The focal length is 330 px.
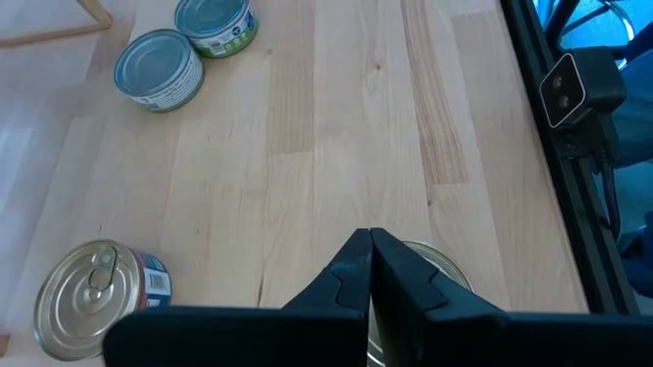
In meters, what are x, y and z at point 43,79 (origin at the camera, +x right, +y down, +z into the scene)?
(-0.351, -0.133, 0.402)

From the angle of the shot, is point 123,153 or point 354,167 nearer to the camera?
point 354,167

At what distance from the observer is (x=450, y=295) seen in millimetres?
63

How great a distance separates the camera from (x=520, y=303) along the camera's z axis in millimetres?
228

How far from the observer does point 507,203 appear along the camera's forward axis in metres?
0.254

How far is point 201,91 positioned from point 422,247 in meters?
0.272

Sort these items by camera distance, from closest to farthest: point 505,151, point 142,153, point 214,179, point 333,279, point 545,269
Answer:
point 333,279, point 545,269, point 505,151, point 214,179, point 142,153

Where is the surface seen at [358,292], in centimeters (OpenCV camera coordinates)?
(0.6, 2.0, 6.4)

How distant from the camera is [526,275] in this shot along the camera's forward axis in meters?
0.234

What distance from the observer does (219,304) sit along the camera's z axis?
0.861ft

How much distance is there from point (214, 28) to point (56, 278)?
0.265 metres

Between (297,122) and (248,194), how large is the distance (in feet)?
0.267

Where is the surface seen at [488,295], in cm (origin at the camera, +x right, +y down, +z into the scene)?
(11.3, 7.7, 23.3)

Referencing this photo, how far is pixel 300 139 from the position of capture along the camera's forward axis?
1.005ft

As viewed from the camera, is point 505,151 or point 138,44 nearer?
point 505,151

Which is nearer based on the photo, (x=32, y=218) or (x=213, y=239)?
(x=213, y=239)

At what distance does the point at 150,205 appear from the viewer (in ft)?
1.010

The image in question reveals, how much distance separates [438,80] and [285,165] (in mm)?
162

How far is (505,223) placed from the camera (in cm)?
24.9

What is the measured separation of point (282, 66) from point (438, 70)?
15.6 cm

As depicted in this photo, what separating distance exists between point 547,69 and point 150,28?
0.437 metres

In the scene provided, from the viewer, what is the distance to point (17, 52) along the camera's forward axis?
0.429 m

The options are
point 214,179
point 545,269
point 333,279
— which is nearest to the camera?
point 333,279
